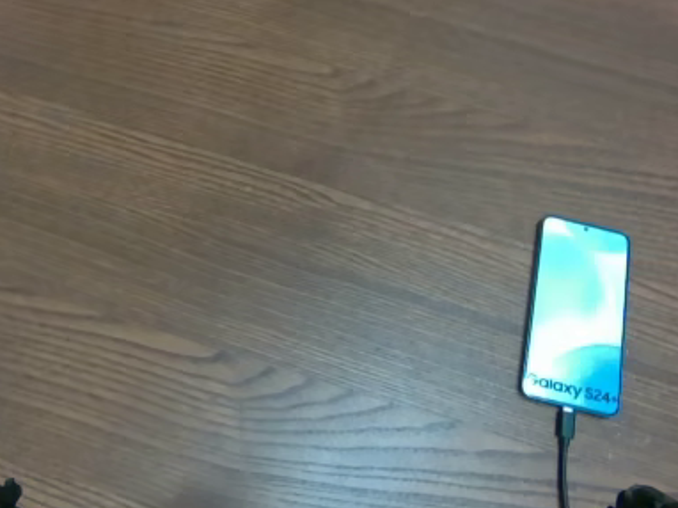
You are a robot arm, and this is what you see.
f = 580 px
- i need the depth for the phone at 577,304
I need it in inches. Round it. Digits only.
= 18
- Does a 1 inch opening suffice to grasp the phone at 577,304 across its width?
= No
